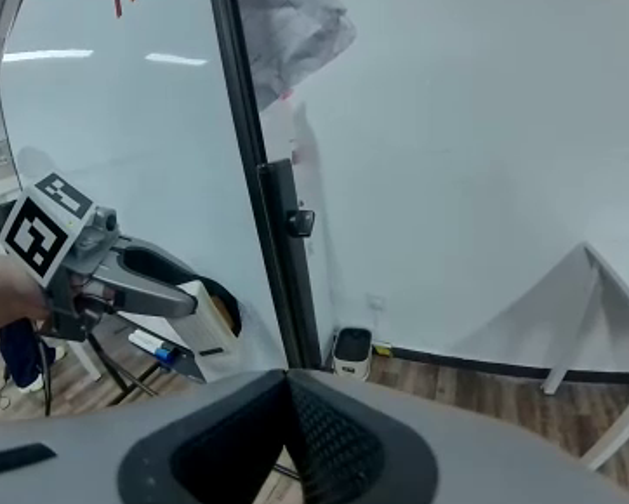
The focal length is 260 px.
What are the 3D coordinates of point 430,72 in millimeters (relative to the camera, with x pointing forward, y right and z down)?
(800, 428, -634)

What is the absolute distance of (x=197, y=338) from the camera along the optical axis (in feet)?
0.897

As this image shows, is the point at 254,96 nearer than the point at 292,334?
Yes

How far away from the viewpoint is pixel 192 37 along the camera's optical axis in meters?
0.187

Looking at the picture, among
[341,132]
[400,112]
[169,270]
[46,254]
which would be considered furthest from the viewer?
[341,132]

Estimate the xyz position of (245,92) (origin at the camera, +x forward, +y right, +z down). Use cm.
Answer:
(19.5, -5.5, -13.5)

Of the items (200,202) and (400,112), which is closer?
(200,202)

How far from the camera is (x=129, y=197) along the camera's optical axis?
324mm

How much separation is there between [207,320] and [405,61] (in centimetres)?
104.4

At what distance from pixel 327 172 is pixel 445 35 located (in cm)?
69.5

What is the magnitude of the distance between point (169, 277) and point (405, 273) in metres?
1.059

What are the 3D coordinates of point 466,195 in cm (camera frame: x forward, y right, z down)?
(93.5, 58.4, -21.1)

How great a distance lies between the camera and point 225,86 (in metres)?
0.201

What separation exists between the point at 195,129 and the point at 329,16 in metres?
0.164

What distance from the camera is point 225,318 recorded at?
289mm

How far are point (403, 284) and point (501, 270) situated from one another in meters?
0.421

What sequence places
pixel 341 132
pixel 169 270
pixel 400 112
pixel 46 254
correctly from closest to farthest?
pixel 46 254, pixel 169 270, pixel 400 112, pixel 341 132

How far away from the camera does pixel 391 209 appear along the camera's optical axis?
41.94 inches

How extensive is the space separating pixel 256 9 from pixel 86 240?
10.26 inches

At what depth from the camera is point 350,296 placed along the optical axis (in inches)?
51.66

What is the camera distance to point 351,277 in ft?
4.144

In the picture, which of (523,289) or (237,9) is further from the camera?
(523,289)

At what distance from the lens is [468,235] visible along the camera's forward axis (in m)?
0.991
